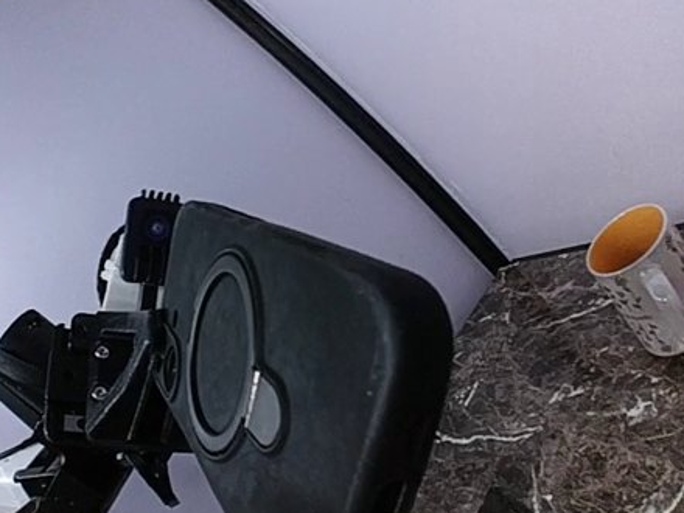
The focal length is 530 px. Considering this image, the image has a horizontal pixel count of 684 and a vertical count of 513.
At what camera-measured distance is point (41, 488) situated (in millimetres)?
316

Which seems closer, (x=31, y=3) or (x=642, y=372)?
(x=642, y=372)

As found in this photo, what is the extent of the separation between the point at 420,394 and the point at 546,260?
29.50 inches

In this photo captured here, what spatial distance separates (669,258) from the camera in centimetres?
38.6

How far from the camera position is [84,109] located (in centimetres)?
70.8

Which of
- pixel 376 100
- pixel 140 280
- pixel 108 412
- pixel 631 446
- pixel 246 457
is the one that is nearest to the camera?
pixel 246 457

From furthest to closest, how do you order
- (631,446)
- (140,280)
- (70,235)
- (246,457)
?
(70,235) > (631,446) > (140,280) > (246,457)

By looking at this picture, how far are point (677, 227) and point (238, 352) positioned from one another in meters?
0.621

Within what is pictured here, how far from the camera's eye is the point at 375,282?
0.084m

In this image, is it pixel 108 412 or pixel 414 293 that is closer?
pixel 414 293

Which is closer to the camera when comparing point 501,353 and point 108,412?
point 108,412

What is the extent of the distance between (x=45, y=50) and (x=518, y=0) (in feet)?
2.212

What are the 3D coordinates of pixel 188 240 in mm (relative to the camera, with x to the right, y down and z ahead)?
(-54, -6, 182)

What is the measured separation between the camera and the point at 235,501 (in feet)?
0.380

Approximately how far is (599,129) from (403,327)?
601 mm

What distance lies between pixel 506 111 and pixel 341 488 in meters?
0.657

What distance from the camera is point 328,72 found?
836mm

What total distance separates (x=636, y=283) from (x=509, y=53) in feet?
1.046

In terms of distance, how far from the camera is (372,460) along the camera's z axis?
0.077m

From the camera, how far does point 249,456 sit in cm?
11.2

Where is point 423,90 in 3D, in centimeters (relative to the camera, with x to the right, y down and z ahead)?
(12.0, -23.4, 73.1)

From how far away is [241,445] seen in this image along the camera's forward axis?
0.381 ft

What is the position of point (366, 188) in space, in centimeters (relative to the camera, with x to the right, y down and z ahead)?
(4.0, -10.9, 86.0)
